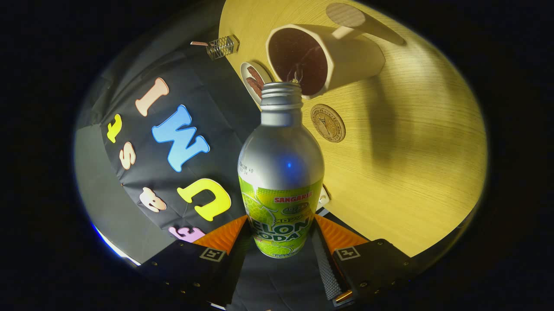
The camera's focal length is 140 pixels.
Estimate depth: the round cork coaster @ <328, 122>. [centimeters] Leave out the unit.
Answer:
23.4
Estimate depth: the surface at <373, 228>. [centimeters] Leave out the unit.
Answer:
27.4
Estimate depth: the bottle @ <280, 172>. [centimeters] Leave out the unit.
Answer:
7.7
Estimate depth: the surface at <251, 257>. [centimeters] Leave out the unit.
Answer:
76.3
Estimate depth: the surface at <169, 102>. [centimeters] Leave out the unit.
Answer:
50.9
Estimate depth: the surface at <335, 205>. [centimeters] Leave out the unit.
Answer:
43.1
